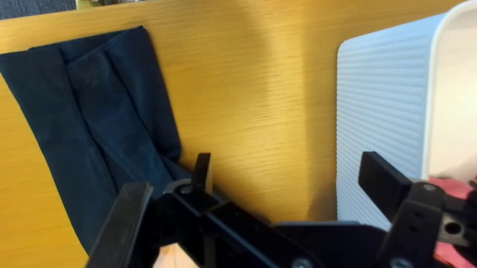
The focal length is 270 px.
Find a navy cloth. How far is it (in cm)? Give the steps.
Pixel: (93, 123)
Edges: (43, 155), (167, 96)
Size in pixels = √((167 − 43)² + (155 − 96)²) = 137 px
Real size ≈ 16.3 cm
Depth = focal length × real size ÷ size in pixels = 270 × 16.3 ÷ 137 = 32.1 cm
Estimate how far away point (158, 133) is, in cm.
32.6
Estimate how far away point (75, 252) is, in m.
0.367
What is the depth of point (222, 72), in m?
0.327
